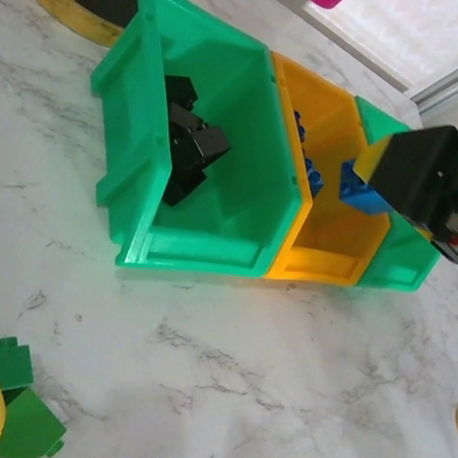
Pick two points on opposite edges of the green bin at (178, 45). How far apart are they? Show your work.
Real size ≈ 18.3 cm
Edge pixels: (189, 2), (202, 269)
Apparent size = √((202 − 189)² + (269 − 2)²) = 267 px
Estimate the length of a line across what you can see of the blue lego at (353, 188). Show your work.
Real size ≈ 4.5 cm
Edge pixels: (341, 172), (374, 214)
Apparent size = √((374 − 341)² + (214 − 172)²) = 53 px
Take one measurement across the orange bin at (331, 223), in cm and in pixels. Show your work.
Real size ≈ 18.2 cm
Edge pixels: (326, 282), (333, 85)
Apparent size = √((333 − 326)² + (282 − 85)²) = 197 px
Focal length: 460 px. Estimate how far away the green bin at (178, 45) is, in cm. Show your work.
Depth = focal length × real size ÷ apparent size = 460 × 18.3 ÷ 267 = 31.5 cm
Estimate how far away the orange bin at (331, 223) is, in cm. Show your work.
Depth = focal length × real size ÷ apparent size = 460 × 18.2 ÷ 197 = 42.5 cm
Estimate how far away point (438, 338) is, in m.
0.569
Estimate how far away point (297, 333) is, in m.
0.395
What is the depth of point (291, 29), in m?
0.579
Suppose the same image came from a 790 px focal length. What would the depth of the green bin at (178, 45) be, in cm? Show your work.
Depth = focal length × real size ÷ apparent size = 790 × 18.3 ÷ 267 = 54.1 cm
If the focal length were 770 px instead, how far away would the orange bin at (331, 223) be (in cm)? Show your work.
Depth = focal length × real size ÷ apparent size = 770 × 18.2 ÷ 197 = 71.1 cm
